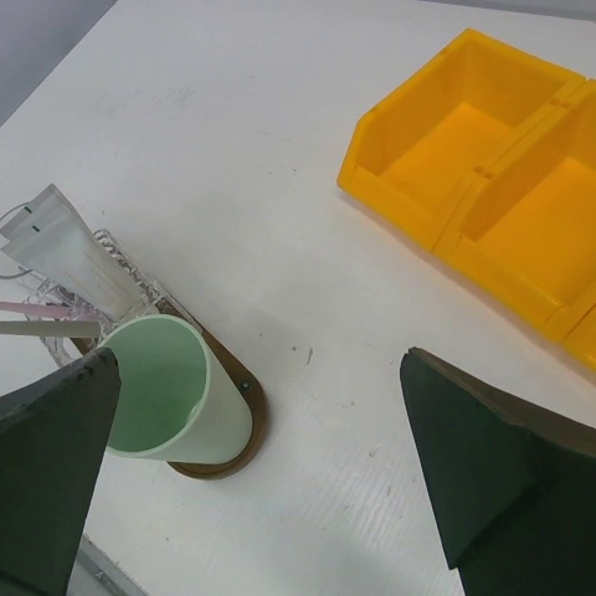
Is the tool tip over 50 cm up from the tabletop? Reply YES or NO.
NO.

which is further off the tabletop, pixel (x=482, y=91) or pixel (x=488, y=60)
pixel (x=488, y=60)

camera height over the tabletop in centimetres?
40

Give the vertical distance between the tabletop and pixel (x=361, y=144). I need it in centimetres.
6

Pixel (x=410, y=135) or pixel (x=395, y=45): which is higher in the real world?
pixel (x=410, y=135)

